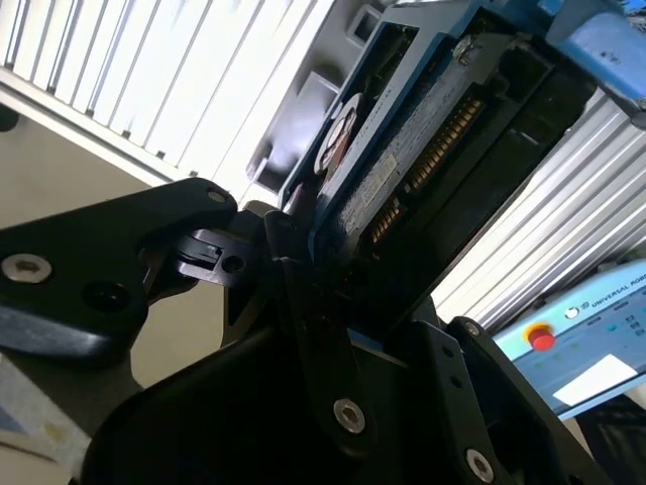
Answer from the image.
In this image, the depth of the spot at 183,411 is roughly 0.06 m.
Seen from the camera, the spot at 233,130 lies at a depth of 0.42 m.
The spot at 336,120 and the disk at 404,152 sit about 0.08 m from each other.
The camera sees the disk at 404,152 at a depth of 0.11 m.
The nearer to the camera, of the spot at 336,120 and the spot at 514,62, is the spot at 514,62.
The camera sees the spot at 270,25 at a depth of 0.37 m.
